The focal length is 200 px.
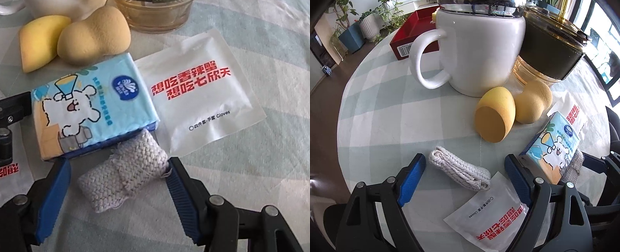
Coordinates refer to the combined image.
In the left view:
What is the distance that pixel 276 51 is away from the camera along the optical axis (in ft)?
0.53

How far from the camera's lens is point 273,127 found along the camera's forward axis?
0.14 metres

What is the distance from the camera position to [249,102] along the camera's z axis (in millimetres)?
139

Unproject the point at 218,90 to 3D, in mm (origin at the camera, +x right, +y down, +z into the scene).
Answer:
(46, -24, 136)

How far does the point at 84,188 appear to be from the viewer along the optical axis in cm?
10.7

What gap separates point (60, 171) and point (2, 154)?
33 millimetres

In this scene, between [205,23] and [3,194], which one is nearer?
[3,194]

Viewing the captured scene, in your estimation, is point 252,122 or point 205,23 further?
point 205,23

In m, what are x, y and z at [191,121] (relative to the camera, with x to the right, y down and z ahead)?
(0.024, -0.003, 0.133)

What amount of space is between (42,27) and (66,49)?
0.03 metres

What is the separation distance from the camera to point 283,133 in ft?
0.45

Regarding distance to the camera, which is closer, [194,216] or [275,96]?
[194,216]

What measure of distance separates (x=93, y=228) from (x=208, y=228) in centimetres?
7.9

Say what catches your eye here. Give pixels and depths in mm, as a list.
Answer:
- blue tissue pack (92, 105): 111 mm

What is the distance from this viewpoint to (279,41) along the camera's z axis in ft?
0.54

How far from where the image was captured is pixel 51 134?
4.16 inches

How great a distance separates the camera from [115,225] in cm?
11.7

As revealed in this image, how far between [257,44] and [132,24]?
0.390 ft
